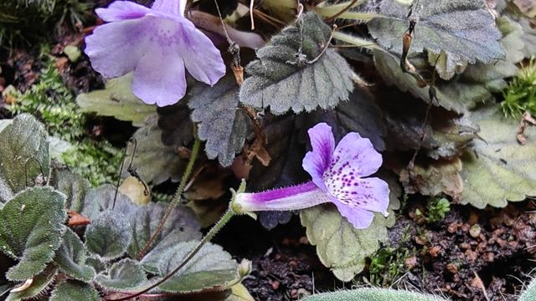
For this image, determine the depth of the flower petal @ (319, 153).
A) 79.7 cm
B) 41.3 cm
C) 11.1 cm
D) 21.4 cm
D) 21.4 cm

Could you figure out which of the purple flower @ (330, 180) and pixel (82, 4) is farther away?
A) the purple flower @ (330, 180)
B) pixel (82, 4)
B) pixel (82, 4)

Please verify whether the lens is less than 16 cm from the flower stem @ (174, 200).
A) Yes
B) No
B) No

What's the distance from my viewpoint to pixel (533, 105)?
A) 45.7 cm
B) 27.9 cm
B) 27.9 cm

What depth would a depth sensor at the camera report for pixel (334, 218)?
A) 26.1 cm
B) 15.7 cm
C) 5.7 cm
D) 9.4 cm
A) 26.1 cm

